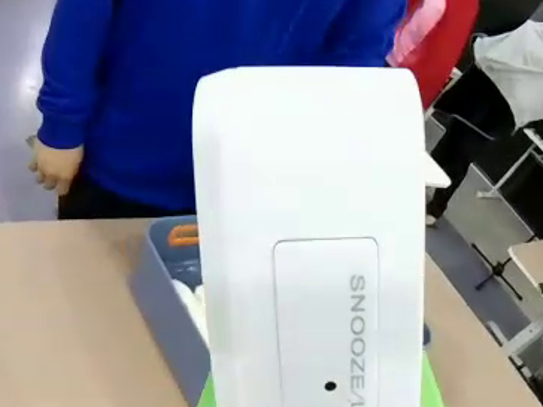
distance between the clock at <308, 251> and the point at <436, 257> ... 3.34 m
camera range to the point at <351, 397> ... 0.10 m
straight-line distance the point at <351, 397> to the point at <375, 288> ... 0.02 m
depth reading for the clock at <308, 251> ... 0.10 m
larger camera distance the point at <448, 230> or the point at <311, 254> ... the point at <448, 230>
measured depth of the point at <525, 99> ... 2.93 m
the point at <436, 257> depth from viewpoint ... 3.26 m
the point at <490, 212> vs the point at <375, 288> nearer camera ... the point at <375, 288>
